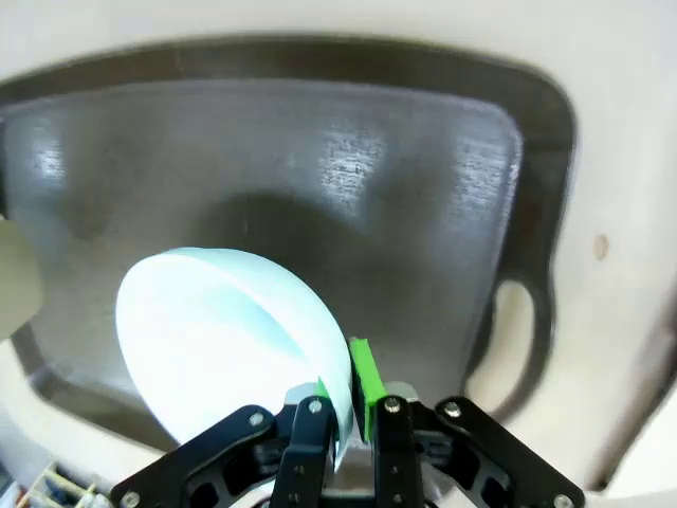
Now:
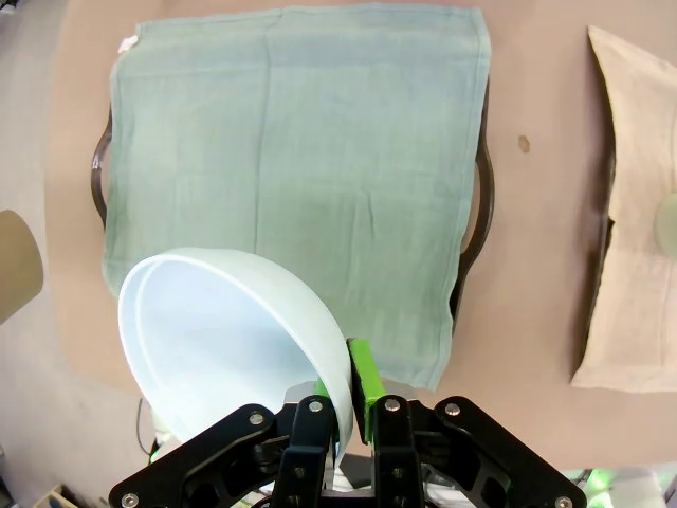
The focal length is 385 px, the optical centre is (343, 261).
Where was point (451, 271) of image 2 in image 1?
hidden
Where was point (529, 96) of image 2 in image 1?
[623, 166]
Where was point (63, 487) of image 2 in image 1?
[57, 463]
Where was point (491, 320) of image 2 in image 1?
hidden
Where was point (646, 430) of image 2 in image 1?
out of view
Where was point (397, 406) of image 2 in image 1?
on the gripper
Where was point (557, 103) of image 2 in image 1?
[661, 178]
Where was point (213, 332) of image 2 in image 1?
out of view
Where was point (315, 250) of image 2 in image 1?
hidden
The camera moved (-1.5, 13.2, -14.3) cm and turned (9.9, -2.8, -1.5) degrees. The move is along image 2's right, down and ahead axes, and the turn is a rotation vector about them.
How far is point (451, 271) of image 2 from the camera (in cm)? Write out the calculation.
In image 1: hidden, so can't triangulate
Depth by eye ≈ 33.2 cm
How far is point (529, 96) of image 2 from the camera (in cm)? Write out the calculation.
In image 1: (623, 166)
Lens distortion: too large to triangulate
Depth by eye ≈ 30.2 cm
